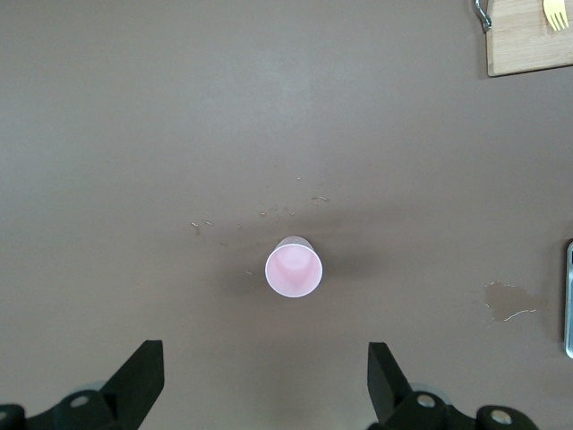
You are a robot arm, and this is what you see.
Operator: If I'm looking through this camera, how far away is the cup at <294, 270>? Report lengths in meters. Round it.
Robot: 0.54 meters
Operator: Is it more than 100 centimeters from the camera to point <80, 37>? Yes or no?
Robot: no
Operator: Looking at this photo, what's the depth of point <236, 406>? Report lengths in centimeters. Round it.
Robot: 60 centimeters
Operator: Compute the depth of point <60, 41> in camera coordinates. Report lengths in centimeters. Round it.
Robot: 49 centimeters
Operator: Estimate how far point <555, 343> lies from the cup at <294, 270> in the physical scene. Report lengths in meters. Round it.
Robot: 0.45 meters
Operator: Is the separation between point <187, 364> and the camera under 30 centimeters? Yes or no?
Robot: no
